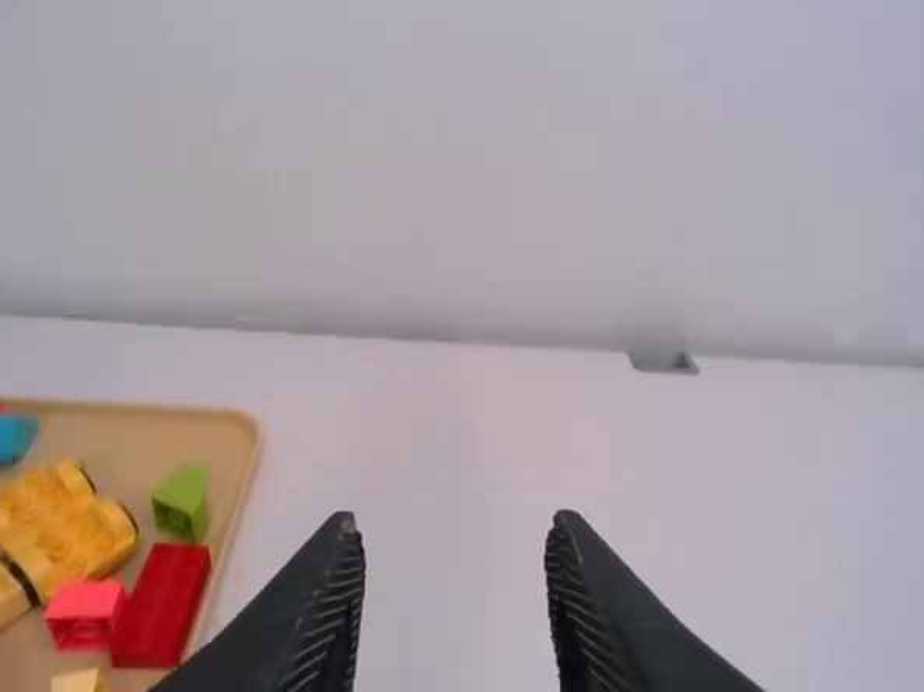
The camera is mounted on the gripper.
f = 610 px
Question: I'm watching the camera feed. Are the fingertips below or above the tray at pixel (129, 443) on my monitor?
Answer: below

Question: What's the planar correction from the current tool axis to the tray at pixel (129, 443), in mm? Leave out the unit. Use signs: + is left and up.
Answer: [236, -202]

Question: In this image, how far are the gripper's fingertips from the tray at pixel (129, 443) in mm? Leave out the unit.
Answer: 425

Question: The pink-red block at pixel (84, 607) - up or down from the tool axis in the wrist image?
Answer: down

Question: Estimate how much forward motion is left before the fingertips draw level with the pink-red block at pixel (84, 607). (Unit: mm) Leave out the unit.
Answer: 141

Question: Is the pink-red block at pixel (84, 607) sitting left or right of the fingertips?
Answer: left

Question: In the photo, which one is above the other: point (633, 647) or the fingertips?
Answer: the fingertips

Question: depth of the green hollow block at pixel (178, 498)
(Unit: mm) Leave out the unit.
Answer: 372

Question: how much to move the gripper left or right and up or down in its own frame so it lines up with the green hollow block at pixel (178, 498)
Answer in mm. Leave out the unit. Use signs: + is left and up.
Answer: [167, -187]

